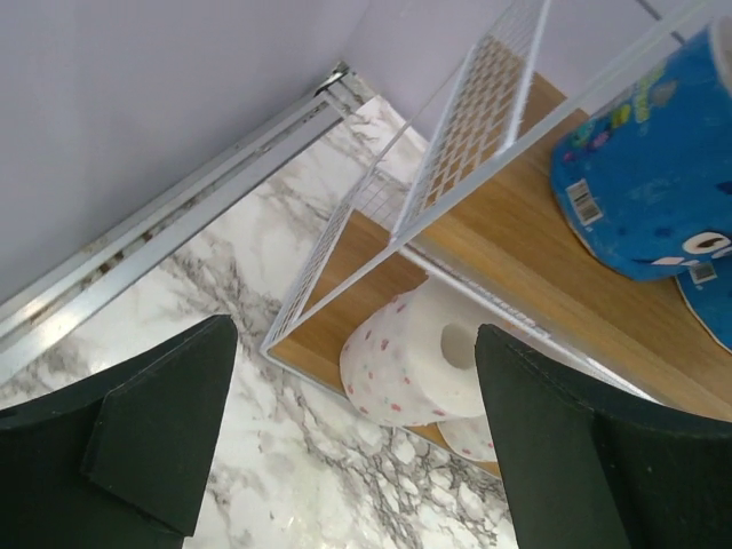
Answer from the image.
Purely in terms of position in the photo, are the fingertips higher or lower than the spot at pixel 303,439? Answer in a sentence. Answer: The fingertips are higher in the photo.
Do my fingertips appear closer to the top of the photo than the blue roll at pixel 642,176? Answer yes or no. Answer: No.
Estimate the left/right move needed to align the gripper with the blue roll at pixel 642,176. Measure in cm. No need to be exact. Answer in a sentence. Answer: Lining my fingers up with the blue roll at pixel 642,176 takes a sideways move of 15 cm right.
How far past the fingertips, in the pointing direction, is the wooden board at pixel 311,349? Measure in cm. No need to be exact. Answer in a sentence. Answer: Projected onto the approach axis, the distance from the fingertips to the wooden board at pixel 311,349 comes to 14 cm.
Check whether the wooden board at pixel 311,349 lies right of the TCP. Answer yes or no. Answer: no
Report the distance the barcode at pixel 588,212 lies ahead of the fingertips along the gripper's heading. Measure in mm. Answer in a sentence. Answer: Ignoring sideways offset, the barcode at pixel 588,212 is ahead of the fingertips along the gripper's pointing direction by 111 mm.
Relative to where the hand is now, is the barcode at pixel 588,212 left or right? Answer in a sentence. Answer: Relative to my fingers, the barcode at pixel 588,212 is on my right.
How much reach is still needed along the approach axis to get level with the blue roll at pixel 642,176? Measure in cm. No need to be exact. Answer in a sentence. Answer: The blue roll at pixel 642,176 lies ahead of the gripper tips, along the gripper axis, by 10 cm.
